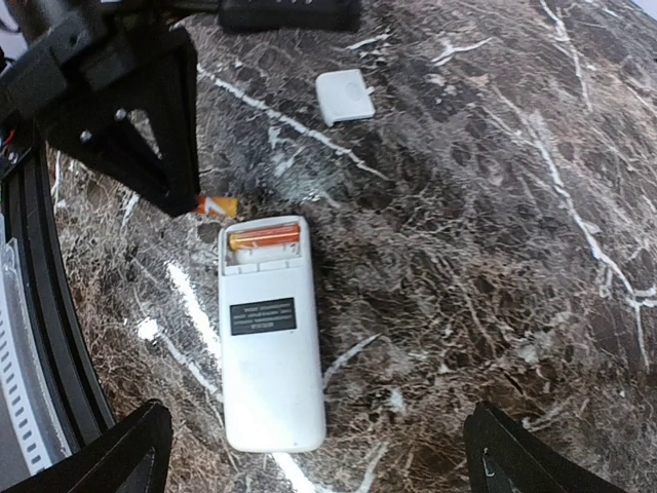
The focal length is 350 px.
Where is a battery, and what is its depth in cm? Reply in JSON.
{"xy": [285, 233], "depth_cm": 20.2}
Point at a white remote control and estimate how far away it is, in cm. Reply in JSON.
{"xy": [268, 317], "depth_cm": 18.3}
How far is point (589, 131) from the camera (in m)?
0.205
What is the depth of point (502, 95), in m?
0.225
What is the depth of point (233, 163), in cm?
24.1
